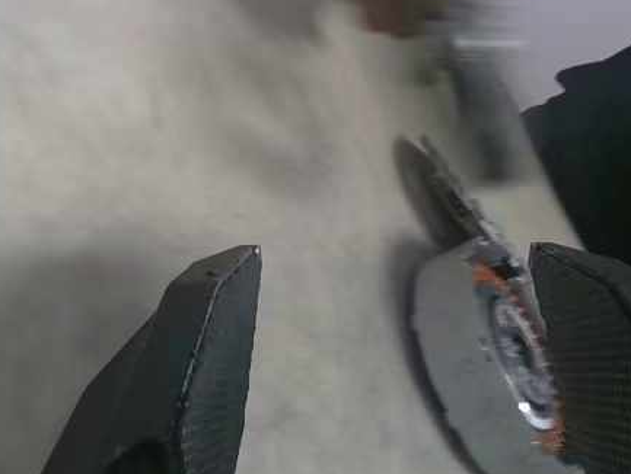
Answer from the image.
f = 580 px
the housing at 494,356 distance from point 520,385 (millimeters): 16
farther object (the housing at 494,356 | point 625,413): housing at 494,356
camera-to-point 232,15 distance (millimeters): 205
point 338,422 z distance from camera (millimeters): 149
viewer distance to point 520,385 (millimeters): 194
distance camera to point 99,133 (millimeters): 130
depth at point 318,289 (millimeters): 169
